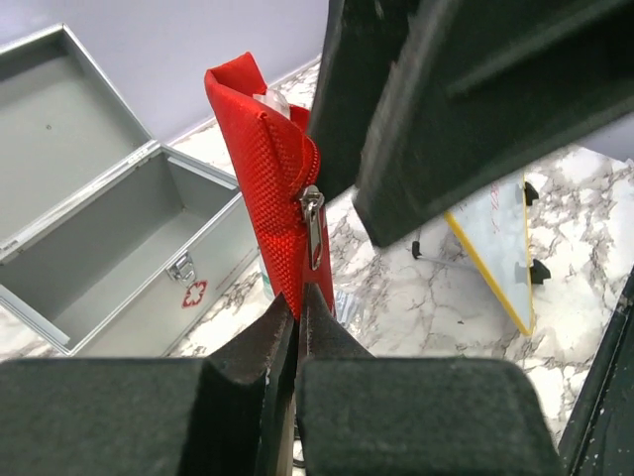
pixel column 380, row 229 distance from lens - 0.089 meters
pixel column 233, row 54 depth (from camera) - 0.737 meters
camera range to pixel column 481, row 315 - 0.475 meters
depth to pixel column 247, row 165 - 0.109 meters
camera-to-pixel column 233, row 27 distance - 0.708 meters
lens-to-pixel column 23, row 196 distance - 0.438 meters
